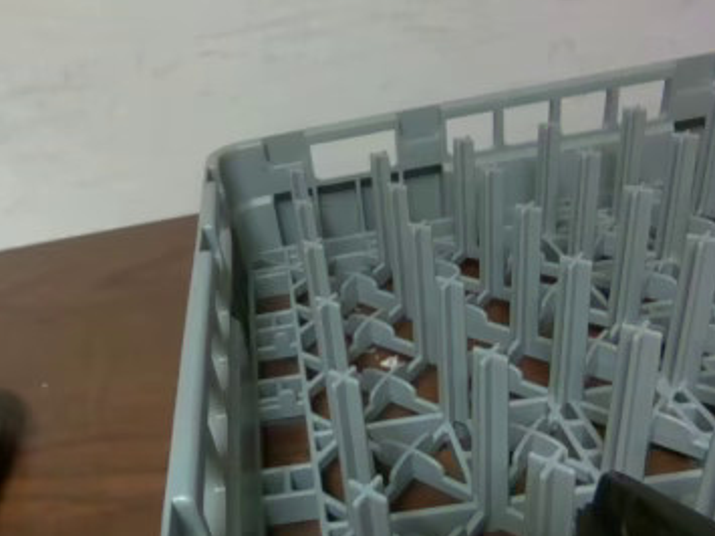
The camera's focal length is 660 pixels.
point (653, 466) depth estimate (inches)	11.7
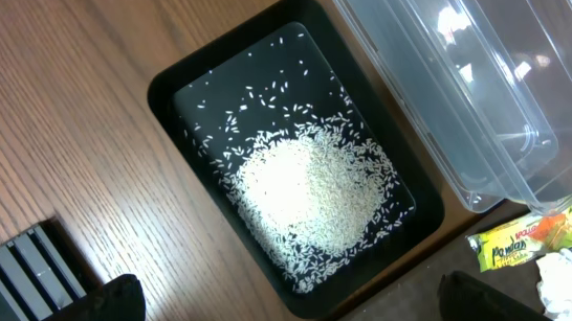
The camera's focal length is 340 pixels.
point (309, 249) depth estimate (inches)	13.9
